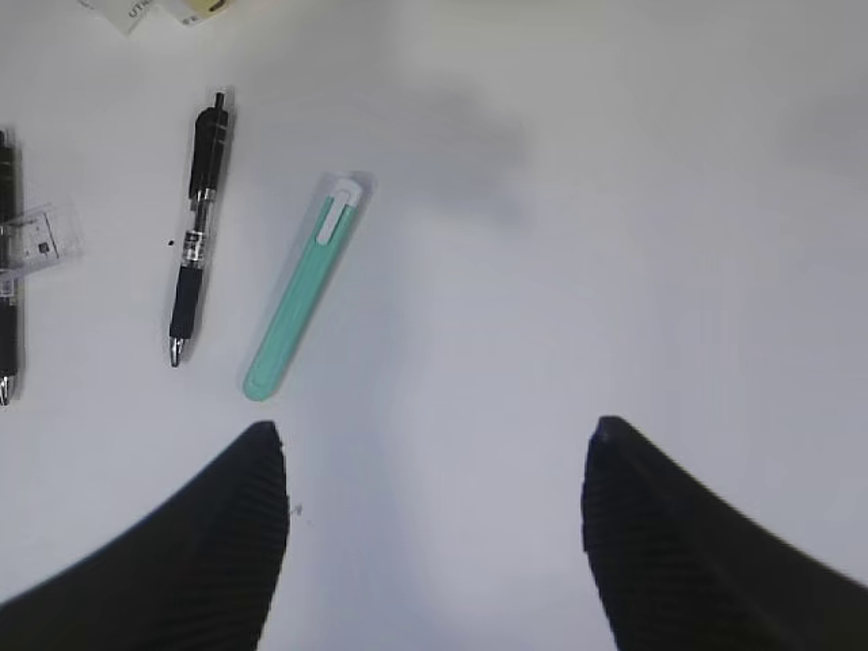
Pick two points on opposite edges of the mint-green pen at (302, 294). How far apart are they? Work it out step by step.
True span ≈ 12.8 cm
Endpoints: (255, 401), (353, 180)
Span in the image = sqrt((353 - 255)^2 + (401 - 180)^2) = 242 px
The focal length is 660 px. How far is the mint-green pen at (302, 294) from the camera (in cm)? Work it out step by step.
Depth = focal length * true span / span in the image = 660 * 12.8 / 242 = 34.9 cm
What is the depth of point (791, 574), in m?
0.07
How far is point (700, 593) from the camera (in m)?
0.07
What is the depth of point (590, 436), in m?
0.35
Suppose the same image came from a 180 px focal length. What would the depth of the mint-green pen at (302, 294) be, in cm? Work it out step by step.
Depth = focal length * true span / span in the image = 180 * 12.8 / 242 = 9.5 cm
